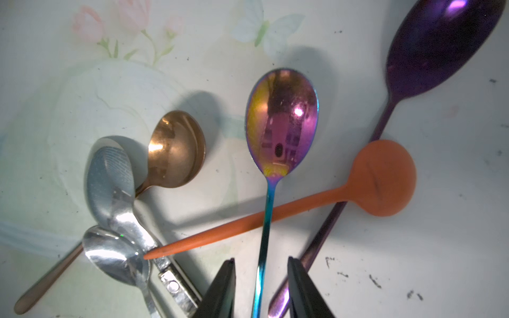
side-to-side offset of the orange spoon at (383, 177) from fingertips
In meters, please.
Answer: Right: 0.074 m.
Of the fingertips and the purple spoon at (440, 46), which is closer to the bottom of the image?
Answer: The fingertips.
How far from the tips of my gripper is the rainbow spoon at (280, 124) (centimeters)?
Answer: 7.1 cm.
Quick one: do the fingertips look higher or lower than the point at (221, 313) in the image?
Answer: Higher.
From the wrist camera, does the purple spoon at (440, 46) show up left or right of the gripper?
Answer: Right.
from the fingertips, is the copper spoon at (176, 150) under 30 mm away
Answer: No.
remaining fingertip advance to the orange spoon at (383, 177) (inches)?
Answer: 1.0 in.
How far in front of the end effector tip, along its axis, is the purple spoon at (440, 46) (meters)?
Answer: 0.048 m.
